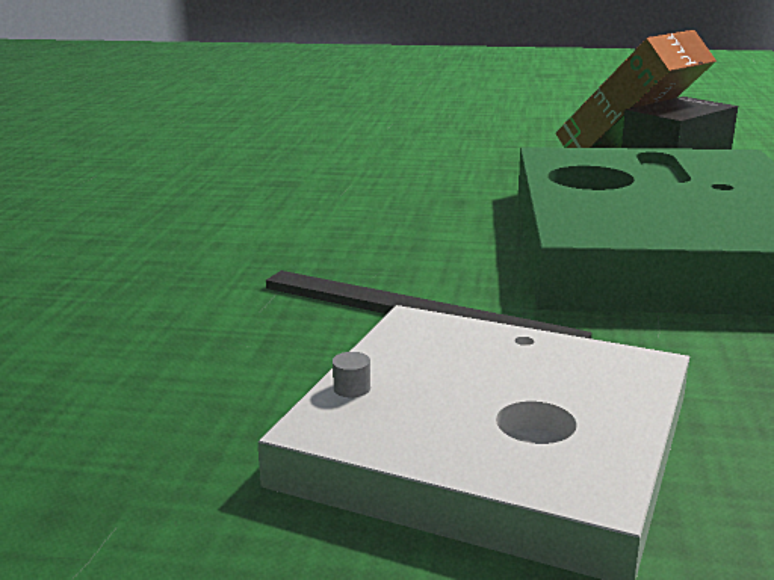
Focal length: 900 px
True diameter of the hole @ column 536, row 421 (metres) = 0.026
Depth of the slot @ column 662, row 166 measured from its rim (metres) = 0.007
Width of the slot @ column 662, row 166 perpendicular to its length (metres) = 0.023
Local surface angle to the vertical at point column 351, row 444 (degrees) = 90
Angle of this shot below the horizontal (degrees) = 24
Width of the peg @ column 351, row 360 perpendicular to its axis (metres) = 0.013
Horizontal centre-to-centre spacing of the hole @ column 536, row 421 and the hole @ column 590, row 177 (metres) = 0.242
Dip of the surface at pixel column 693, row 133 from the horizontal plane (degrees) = 90
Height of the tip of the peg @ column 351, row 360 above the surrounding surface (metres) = 0.011
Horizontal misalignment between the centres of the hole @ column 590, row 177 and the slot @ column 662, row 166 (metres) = 0.050
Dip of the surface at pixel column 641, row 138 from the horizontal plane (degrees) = 90
